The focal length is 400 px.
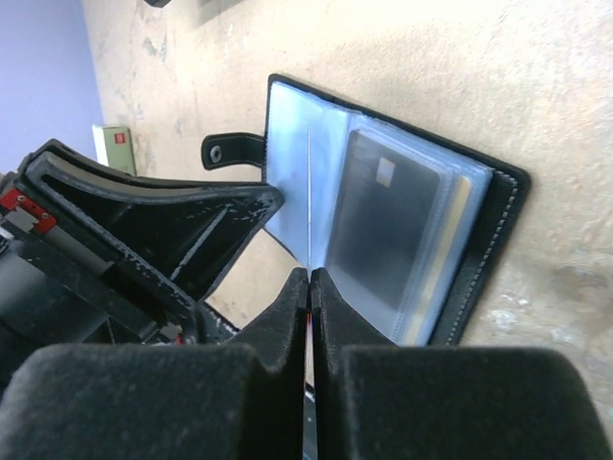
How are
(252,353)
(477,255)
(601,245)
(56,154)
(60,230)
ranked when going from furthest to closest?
(56,154) → (60,230) → (477,255) → (601,245) → (252,353)

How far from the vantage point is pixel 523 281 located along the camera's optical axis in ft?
0.46

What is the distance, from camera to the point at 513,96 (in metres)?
0.13

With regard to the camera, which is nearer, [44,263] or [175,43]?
[44,263]

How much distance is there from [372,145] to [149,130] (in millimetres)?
362

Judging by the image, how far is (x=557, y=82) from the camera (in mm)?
118

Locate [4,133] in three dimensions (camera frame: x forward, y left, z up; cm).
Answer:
(59.4, 45.2, 14.4)

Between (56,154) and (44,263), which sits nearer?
(44,263)

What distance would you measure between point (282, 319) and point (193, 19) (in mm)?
292

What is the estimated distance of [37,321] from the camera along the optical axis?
0.18m

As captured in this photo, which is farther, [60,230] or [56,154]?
[56,154]

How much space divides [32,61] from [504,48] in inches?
27.42

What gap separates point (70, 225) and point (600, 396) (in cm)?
20.7

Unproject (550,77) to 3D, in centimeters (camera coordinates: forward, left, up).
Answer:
(11.9, -7.5, 4.7)

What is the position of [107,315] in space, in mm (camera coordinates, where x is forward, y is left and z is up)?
(193, 97, -42)

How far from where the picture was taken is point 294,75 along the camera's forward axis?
0.22 meters

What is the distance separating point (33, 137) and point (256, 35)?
54.3cm

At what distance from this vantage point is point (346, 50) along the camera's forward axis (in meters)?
0.19

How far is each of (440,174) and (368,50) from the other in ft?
0.23

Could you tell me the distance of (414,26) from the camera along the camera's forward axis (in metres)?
0.15

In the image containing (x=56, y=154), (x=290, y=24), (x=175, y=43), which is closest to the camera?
(x=56, y=154)

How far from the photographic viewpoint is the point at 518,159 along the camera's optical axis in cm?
13.2

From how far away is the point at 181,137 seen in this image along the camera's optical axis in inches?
14.84
